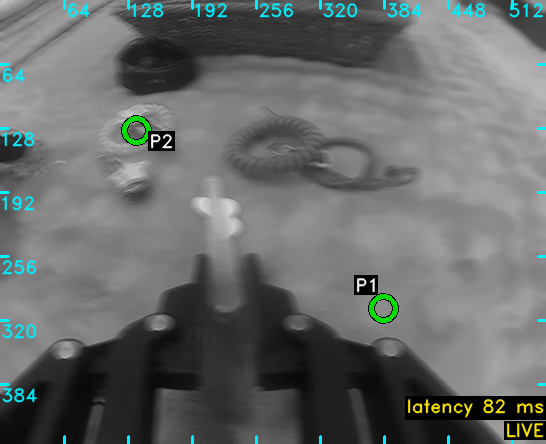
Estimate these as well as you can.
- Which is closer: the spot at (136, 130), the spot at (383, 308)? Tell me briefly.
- Should be the spot at (383, 308).
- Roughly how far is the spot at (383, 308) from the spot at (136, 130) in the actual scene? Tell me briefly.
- Close to 18.3 cm.
